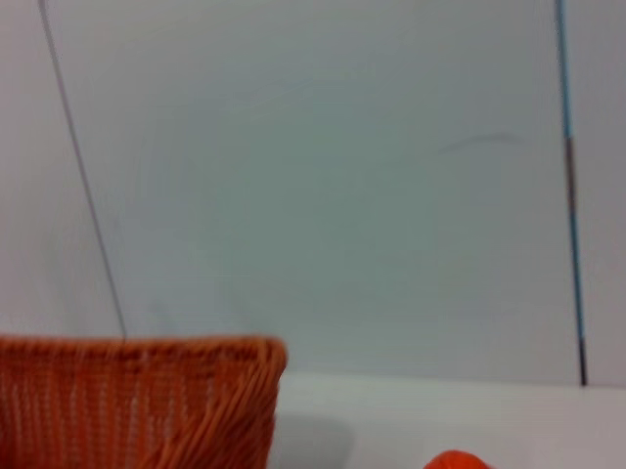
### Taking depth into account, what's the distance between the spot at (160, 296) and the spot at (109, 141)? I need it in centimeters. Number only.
16.3

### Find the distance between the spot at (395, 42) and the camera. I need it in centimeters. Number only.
44.7

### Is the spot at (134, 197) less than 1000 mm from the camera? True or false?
true

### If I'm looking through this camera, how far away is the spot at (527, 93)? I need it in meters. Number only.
0.428

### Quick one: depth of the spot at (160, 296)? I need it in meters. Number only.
0.610

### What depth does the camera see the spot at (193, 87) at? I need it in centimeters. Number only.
51.6

